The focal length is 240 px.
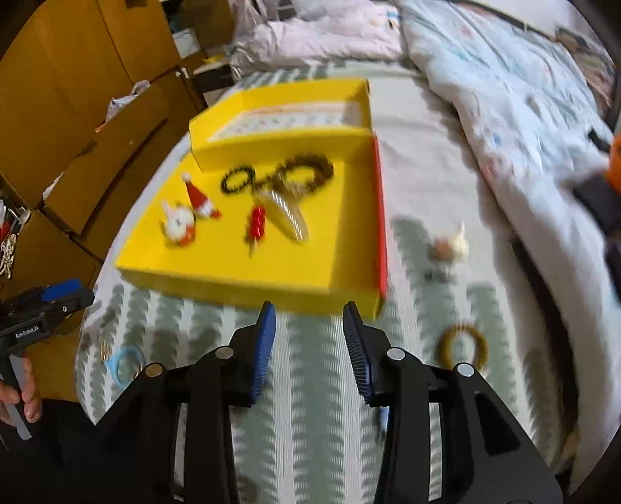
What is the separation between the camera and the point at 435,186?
1.017ft

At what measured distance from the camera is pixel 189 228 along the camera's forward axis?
1.015 ft

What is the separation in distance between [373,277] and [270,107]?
48.6cm

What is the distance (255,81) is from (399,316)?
0.879 meters

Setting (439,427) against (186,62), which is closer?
(439,427)

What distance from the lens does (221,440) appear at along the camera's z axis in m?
0.042

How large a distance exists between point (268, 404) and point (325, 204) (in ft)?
0.821

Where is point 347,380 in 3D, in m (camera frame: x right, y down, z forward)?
(0.039, 0.123, 0.200)

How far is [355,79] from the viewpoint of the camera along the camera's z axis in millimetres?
469

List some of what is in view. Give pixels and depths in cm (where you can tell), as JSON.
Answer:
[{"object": "red Santa-hat clip", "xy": [198, 198], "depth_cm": 32.5}, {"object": "pearl hair clip", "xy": [289, 217], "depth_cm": 27.7}, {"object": "pale figure-like trinket", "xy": [450, 244], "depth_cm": 22.2}, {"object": "black bead bracelet", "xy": [237, 180]}, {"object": "white bunny clip", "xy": [179, 229], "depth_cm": 29.5}, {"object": "brown ring", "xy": [464, 345]}]

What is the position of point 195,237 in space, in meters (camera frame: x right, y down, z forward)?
(-0.163, -0.017, 0.327)

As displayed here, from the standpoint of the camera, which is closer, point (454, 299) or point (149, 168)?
point (454, 299)

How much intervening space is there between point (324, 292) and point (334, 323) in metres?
0.057

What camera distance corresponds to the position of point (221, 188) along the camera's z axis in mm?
385

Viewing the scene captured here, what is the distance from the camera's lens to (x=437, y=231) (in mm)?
269

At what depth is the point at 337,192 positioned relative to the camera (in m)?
0.326

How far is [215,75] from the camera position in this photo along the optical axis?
1216 millimetres

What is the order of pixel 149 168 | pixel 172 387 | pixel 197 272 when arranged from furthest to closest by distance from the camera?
pixel 149 168, pixel 197 272, pixel 172 387
